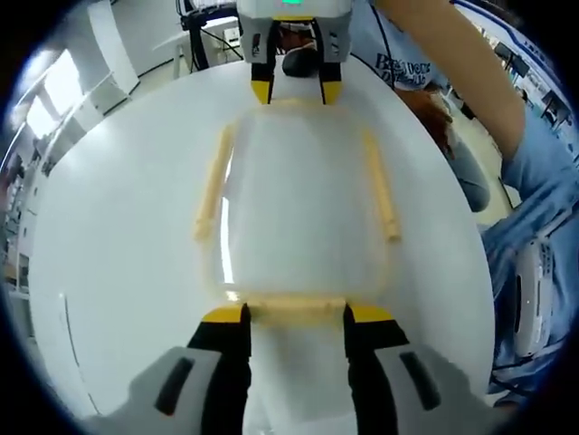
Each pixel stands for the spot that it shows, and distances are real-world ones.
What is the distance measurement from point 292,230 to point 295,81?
0.233 meters

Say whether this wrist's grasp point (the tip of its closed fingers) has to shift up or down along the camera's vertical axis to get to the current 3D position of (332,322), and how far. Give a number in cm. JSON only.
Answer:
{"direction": "down", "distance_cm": 2.2}

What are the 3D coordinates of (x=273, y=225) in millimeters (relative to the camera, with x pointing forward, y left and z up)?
(144, 16, -7)

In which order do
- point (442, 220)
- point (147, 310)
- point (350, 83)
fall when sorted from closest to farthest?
point (147, 310), point (442, 220), point (350, 83)

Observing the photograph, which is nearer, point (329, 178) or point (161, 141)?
point (329, 178)

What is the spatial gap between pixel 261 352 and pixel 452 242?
0.623ft

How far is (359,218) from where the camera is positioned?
5.71 inches

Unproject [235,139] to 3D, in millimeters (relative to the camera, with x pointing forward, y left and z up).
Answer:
(182, 62, 81)

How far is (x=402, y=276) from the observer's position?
126 millimetres

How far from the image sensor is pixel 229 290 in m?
0.124

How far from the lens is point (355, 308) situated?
0.088 m

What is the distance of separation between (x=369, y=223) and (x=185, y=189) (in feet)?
0.548

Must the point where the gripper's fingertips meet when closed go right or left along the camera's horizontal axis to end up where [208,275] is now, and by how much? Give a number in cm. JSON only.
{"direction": "left", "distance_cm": 6.2}

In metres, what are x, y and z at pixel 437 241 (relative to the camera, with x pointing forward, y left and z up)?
(0.136, -0.129, -0.023)

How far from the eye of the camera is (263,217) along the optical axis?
5.77 inches

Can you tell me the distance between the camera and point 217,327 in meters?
0.075

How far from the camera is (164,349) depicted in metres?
0.099

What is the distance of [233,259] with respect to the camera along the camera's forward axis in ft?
0.436

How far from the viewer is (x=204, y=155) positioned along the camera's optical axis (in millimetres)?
175

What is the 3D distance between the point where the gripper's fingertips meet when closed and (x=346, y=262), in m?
0.044

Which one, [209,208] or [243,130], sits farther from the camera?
[243,130]

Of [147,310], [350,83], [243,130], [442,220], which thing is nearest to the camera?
[147,310]

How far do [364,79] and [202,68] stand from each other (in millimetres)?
502

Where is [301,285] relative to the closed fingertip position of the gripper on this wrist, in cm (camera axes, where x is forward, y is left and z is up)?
(0.1, -0.7, 0.3)

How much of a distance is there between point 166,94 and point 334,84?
0.320 meters

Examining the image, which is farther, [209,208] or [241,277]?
[209,208]

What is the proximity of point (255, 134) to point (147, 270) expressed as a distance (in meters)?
0.171
